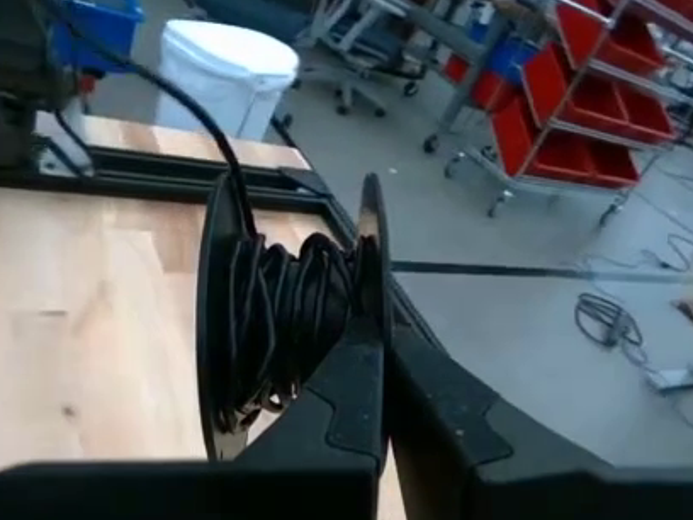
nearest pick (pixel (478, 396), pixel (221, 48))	pixel (478, 396)
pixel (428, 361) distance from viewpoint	0.086 meters
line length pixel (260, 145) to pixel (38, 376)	0.511 meters
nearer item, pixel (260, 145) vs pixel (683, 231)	pixel (260, 145)
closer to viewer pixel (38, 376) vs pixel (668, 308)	pixel (38, 376)
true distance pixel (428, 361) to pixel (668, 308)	3.379 meters
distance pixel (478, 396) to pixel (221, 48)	1.726 meters
